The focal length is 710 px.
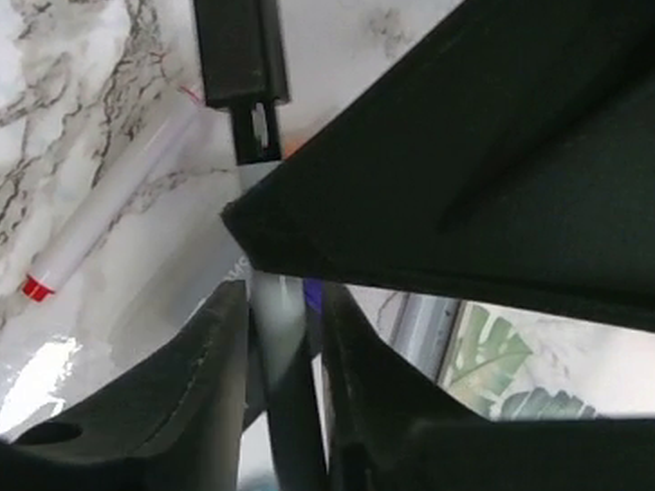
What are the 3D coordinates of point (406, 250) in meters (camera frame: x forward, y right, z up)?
(0.111, 0.012, -0.001)

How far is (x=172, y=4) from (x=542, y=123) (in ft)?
0.45

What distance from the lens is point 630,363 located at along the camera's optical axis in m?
0.29

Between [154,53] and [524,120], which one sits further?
[154,53]

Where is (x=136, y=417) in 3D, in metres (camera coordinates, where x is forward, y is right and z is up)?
(0.081, -0.022, -0.020)

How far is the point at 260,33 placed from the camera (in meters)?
0.12

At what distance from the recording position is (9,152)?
19.2 cm

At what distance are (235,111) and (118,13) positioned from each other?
9.5cm

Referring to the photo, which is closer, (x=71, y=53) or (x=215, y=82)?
(x=215, y=82)

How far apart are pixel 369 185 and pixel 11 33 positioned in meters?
0.13

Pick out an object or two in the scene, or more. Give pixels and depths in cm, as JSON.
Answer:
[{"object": "thin pen", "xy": [291, 463], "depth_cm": 12.8}]

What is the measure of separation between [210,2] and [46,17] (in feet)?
0.31

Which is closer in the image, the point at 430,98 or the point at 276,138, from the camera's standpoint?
the point at 430,98

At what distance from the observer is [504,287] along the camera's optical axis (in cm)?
10.7

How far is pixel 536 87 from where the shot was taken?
0.10 m

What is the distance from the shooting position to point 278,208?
11.6 centimetres

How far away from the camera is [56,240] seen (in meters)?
0.20

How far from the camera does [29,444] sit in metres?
0.07
